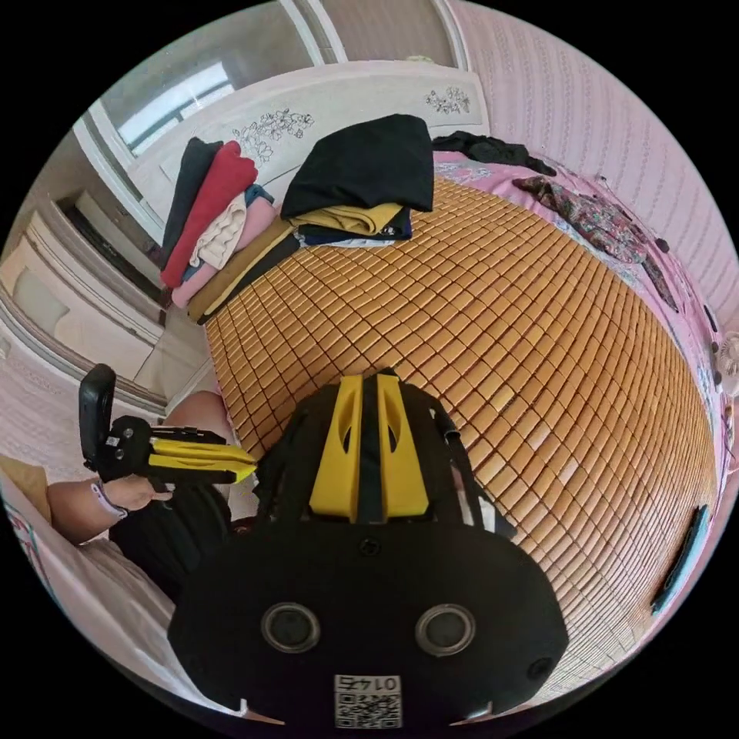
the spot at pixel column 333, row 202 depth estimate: 29 cm
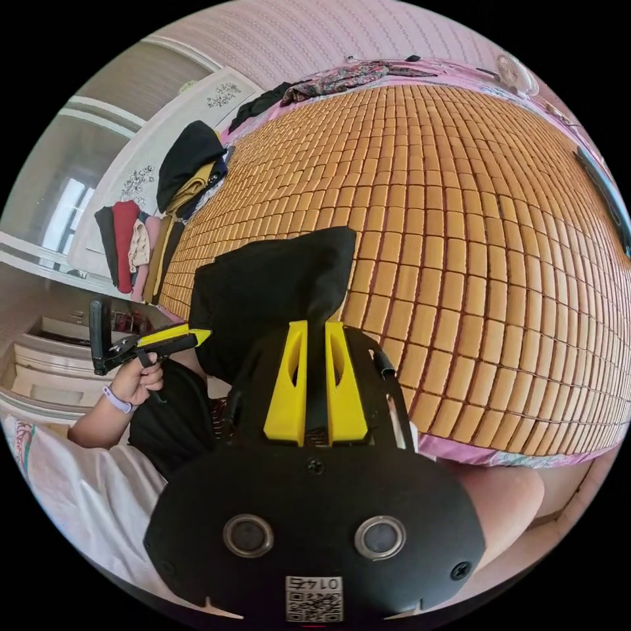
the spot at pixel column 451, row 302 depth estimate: 15 cm
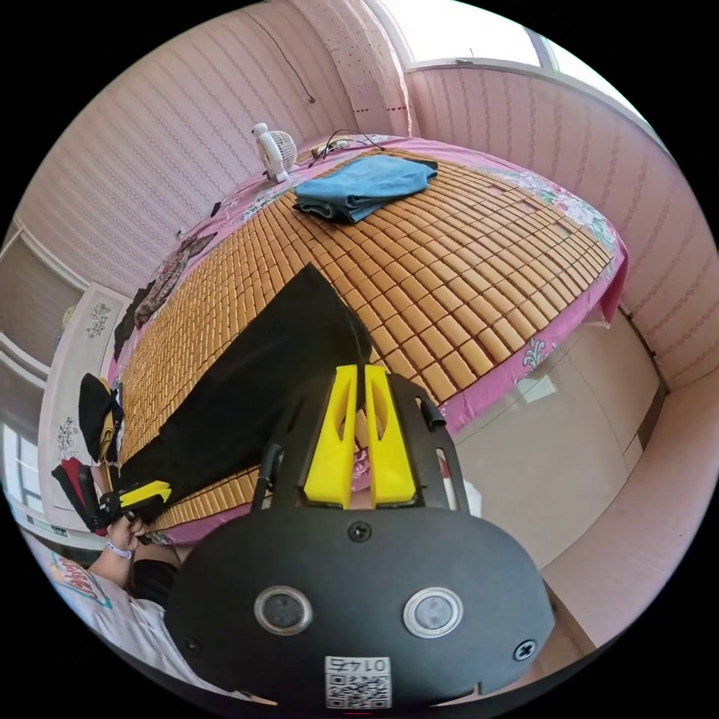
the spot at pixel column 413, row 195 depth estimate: 34 cm
